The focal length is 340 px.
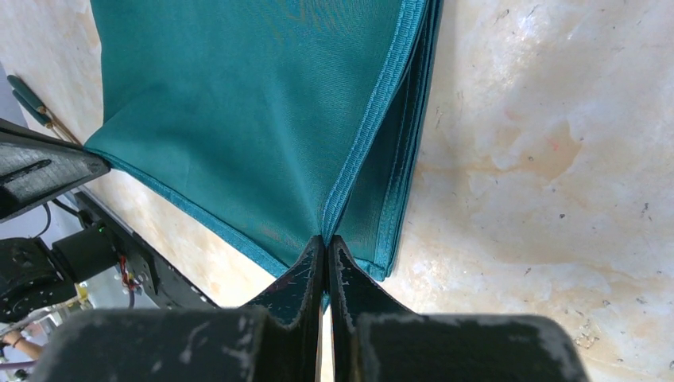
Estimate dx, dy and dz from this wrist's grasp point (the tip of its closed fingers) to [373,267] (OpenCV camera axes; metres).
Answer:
(0.023, 0.020, 0.038)

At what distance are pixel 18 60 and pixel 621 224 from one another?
24.61 inches

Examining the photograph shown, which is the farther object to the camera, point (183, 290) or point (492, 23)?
point (183, 290)

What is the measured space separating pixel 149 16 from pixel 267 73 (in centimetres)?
10.9

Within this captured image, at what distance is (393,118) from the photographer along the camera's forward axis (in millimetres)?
148

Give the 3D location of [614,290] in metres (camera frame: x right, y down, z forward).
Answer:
(0.102, 0.036, 0.124)

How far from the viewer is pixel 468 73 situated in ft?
0.408

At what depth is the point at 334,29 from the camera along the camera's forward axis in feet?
0.485

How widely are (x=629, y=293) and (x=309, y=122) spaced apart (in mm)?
144

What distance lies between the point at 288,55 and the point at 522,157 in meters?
0.113

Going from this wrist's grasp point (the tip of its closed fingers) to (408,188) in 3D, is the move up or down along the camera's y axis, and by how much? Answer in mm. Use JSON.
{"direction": "up", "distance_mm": 23}

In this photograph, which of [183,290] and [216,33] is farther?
[183,290]

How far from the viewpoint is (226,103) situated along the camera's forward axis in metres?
0.200

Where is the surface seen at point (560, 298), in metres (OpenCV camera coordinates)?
(0.090, 0.043, 0.137)

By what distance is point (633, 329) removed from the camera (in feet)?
0.412

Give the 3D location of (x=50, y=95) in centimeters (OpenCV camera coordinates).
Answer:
(-35.2, -12.0, 41.7)

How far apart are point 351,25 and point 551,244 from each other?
11.9 cm

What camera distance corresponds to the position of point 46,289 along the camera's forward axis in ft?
1.287

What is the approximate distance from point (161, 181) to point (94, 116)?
213 mm

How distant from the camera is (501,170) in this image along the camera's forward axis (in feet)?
0.431

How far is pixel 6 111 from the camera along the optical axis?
22.20 inches

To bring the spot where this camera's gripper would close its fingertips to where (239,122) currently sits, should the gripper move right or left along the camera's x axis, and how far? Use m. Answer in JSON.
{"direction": "left", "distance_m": 0.052}

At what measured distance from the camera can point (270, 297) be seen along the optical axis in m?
0.080

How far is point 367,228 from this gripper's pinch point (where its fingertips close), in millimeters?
36

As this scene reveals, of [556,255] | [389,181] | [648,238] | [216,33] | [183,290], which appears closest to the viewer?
[648,238]

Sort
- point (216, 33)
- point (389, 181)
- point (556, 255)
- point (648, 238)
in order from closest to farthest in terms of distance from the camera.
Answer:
1. point (648, 238)
2. point (556, 255)
3. point (389, 181)
4. point (216, 33)

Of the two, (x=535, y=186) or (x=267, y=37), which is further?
(x=267, y=37)
